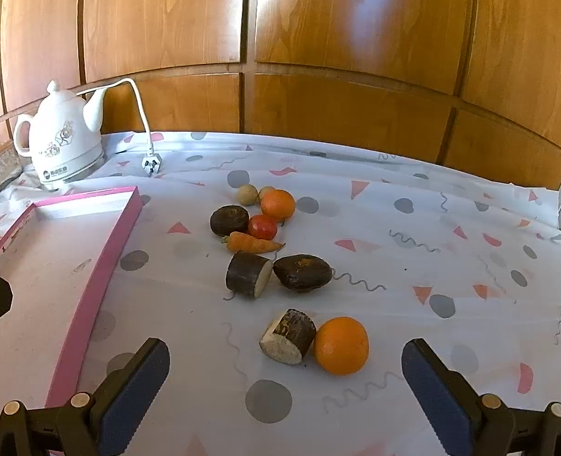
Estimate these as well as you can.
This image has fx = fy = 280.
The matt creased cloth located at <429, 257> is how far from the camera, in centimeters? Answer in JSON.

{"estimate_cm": 29.8}

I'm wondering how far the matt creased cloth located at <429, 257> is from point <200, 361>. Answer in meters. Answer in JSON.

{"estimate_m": 0.268}

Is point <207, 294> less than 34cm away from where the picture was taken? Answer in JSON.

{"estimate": true}

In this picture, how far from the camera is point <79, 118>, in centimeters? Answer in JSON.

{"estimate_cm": 38.2}

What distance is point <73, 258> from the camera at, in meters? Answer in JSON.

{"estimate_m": 0.246}

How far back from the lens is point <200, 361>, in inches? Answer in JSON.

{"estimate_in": 7.0}

